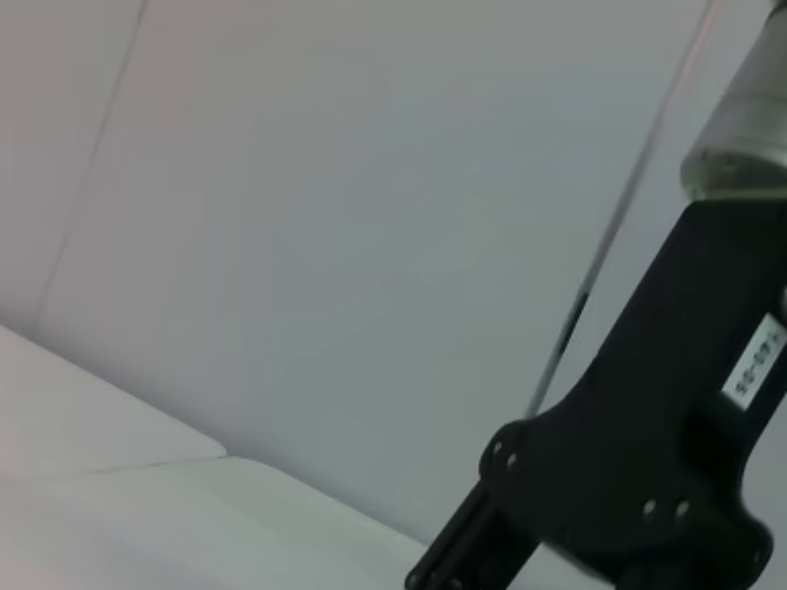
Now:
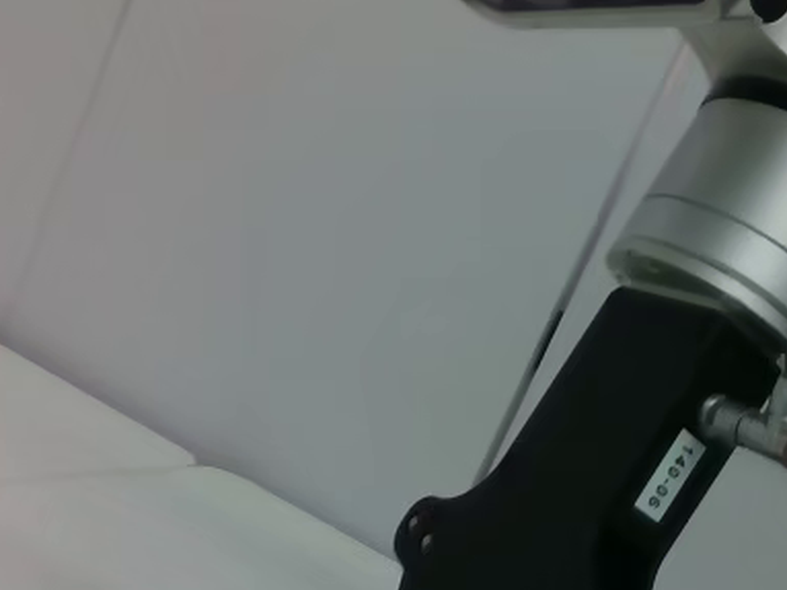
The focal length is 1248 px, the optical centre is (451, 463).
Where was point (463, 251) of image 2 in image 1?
[485, 236]
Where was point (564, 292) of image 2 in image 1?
[587, 275]
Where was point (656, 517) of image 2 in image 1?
moved
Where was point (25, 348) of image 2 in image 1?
[55, 343]
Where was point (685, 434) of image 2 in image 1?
moved
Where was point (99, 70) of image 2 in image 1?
[120, 65]
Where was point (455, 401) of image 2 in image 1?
[481, 386]
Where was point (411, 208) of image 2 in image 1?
[433, 194]
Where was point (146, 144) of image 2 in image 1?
[169, 138]
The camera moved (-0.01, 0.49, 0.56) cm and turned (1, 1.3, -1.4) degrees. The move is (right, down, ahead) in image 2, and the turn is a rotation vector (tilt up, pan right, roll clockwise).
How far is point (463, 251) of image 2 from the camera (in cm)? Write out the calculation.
Same point in image 1: (485, 236)
Lens distortion: small
Corrected for the turn = (485, 236) rotated by (-1, -1.3, 1.4) degrees = (462, 259)
Parallax in y = 259 - 251 = 8 px, too small to triangulate
Depth: about 81.5 cm
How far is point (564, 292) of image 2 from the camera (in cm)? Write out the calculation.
Same point in image 1: (587, 275)
Lens distortion: small
Corrected for the turn = (587, 275) rotated by (-1, -1.3, 1.4) degrees = (562, 301)
Parallax in y = 301 - 292 = 9 px, too small to triangulate
Depth: about 79.9 cm
